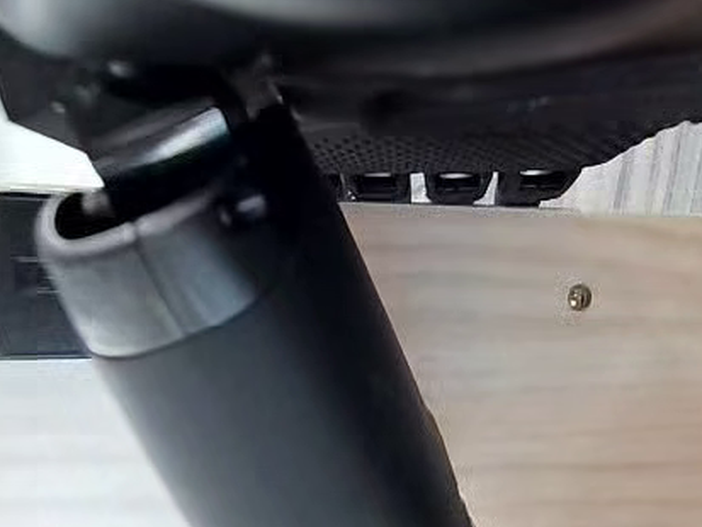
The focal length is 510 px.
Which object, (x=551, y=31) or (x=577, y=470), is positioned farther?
(x=577, y=470)

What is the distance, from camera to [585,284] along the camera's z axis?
15.9cm

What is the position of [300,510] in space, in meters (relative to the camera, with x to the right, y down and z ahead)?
(-0.006, 0.029, 0.059)

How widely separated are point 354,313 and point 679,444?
16.5 centimetres

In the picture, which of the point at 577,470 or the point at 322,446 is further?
the point at 577,470

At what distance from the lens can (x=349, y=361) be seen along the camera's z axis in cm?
5.8

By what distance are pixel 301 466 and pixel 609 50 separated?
53 millimetres

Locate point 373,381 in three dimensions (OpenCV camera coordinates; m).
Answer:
(0.003, 0.014, 0.060)

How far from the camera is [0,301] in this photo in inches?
4.97

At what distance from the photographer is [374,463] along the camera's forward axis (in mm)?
60

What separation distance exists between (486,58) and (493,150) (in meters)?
0.020

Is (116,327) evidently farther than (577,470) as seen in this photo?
No

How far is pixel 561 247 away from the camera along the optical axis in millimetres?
158

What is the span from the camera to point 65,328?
0.127 meters

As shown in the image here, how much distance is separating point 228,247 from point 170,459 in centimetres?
2.7

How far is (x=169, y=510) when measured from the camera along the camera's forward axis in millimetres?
139

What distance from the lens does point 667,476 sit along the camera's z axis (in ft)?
0.548

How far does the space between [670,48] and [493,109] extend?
17mm

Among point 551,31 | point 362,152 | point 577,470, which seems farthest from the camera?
point 577,470

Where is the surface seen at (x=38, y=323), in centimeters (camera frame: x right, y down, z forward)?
(-7.5, 1.5, 12.6)

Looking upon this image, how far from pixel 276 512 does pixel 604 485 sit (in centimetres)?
14.9

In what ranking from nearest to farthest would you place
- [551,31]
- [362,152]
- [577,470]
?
[551,31]
[362,152]
[577,470]

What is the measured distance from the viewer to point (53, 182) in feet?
0.477
